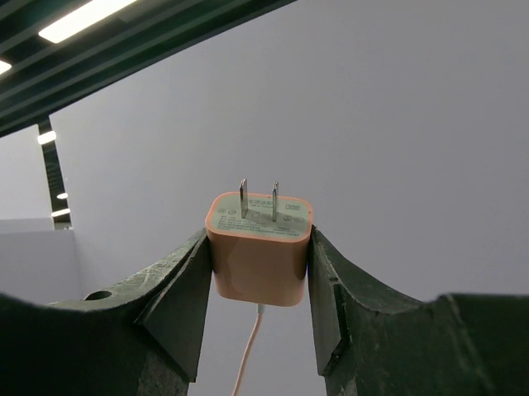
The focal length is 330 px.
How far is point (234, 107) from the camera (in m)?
0.616
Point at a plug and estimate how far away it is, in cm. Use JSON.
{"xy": [258, 231], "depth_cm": 12.3}
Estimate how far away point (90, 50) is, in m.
2.346
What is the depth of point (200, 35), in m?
2.037
